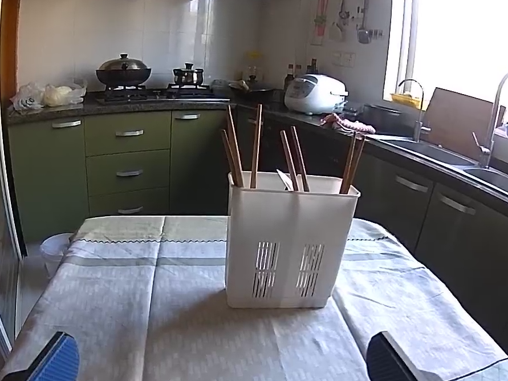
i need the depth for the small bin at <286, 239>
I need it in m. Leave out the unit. 0.381
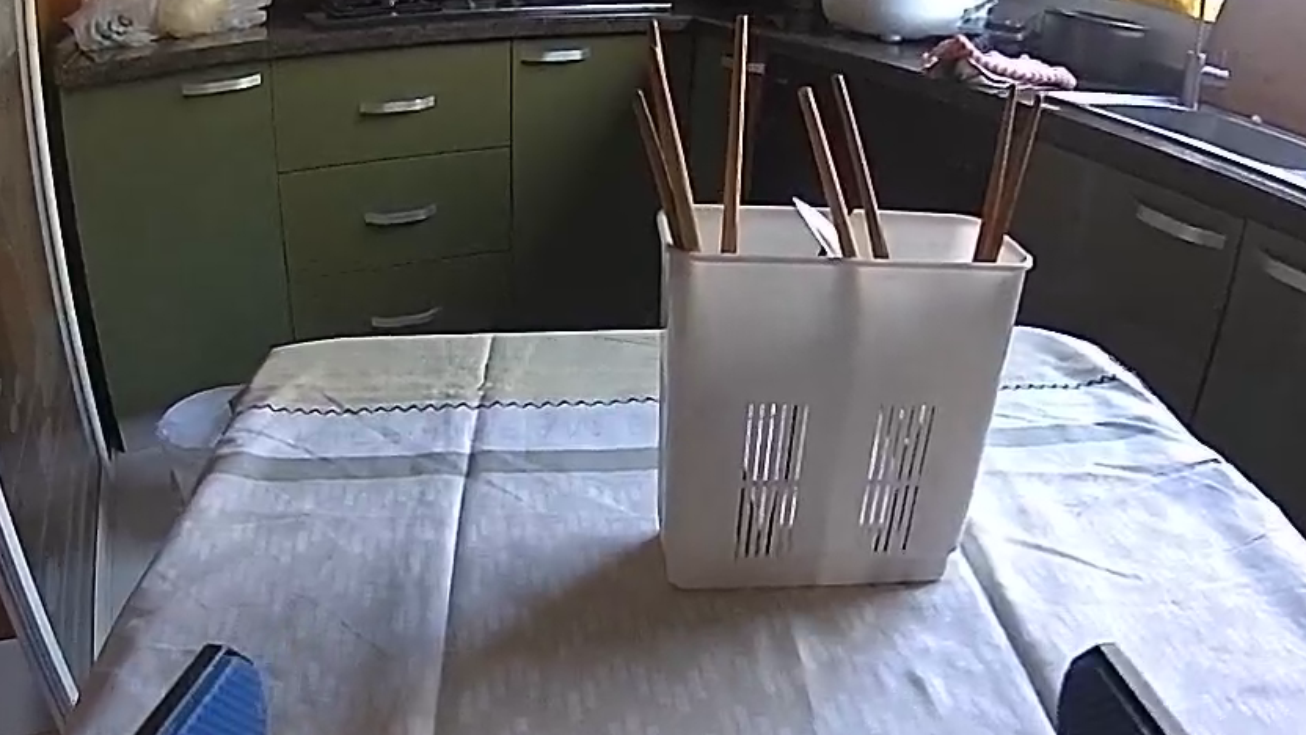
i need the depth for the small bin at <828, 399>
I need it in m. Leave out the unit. 0.374
